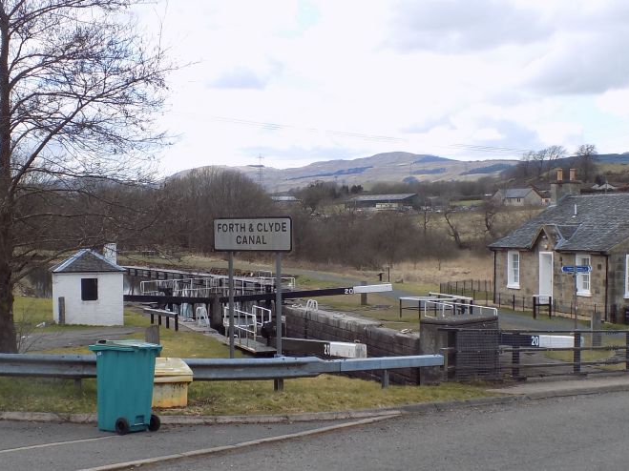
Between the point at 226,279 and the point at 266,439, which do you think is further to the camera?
the point at 226,279

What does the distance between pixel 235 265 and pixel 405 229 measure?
17.1m

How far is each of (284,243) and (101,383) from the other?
2.99 meters

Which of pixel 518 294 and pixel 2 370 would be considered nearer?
pixel 2 370

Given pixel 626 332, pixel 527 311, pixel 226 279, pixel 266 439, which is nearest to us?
pixel 266 439

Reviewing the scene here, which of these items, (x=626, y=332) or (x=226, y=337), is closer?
(x=626, y=332)

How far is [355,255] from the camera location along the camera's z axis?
66.1m

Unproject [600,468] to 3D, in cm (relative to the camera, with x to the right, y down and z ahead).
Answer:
(282, 230, 822)

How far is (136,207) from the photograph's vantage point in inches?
465

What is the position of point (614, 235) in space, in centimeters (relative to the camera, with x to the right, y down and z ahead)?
(1114, -2, 3107)

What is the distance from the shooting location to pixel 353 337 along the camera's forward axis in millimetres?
22705

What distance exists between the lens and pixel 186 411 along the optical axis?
1010cm

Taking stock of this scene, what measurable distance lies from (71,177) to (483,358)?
6.80m

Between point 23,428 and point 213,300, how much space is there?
79.6 feet

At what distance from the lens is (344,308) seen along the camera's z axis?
31082mm

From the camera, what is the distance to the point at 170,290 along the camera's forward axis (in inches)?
1666

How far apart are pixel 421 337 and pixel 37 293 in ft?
136

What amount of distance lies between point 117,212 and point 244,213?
169ft

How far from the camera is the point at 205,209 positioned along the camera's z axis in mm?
26235

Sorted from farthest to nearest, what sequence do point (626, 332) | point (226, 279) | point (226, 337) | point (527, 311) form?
point (226, 279) → point (527, 311) → point (226, 337) → point (626, 332)

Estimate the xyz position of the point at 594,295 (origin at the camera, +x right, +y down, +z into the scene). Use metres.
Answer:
(10.27, 2.19, 30.68)

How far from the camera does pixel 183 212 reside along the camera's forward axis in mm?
12177

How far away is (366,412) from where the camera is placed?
10495mm
